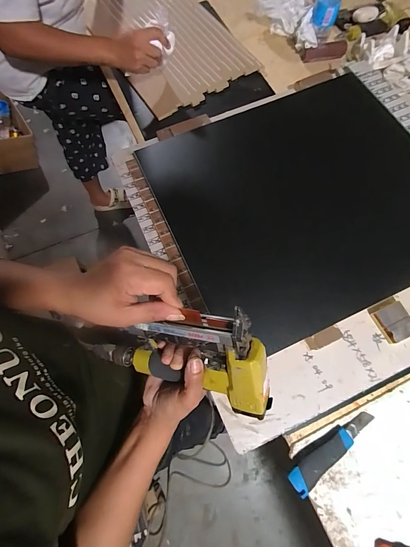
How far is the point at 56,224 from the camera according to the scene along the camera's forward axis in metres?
1.52

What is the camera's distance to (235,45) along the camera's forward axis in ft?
2.68

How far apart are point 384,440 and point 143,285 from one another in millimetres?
504

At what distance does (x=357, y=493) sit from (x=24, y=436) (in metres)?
0.51

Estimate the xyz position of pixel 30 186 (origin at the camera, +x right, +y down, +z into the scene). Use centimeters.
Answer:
(-101.5, -50.7, 163.3)

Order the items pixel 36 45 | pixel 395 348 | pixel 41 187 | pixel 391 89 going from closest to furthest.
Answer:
pixel 395 348 → pixel 36 45 → pixel 391 89 → pixel 41 187

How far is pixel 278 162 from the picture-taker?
668 mm

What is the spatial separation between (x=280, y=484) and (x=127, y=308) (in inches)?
48.68

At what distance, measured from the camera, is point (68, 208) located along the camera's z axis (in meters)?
1.54

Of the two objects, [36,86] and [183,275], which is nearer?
[183,275]

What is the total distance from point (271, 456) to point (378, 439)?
834mm

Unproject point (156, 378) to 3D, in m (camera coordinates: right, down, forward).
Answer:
(-0.064, 0.137, 0.367)

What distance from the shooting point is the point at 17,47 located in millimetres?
604

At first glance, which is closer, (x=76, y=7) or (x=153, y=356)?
(x=153, y=356)

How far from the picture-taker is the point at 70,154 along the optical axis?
1182 millimetres

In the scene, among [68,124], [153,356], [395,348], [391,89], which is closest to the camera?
[153,356]

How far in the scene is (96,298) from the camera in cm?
26.0

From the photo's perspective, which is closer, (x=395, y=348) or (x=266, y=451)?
(x=395, y=348)

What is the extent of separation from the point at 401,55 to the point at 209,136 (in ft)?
1.89

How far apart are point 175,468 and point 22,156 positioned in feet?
5.58

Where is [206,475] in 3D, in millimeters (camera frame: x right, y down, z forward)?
(6, 815, 1134)

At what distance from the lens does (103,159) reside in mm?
1313

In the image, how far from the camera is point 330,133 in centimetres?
63.4
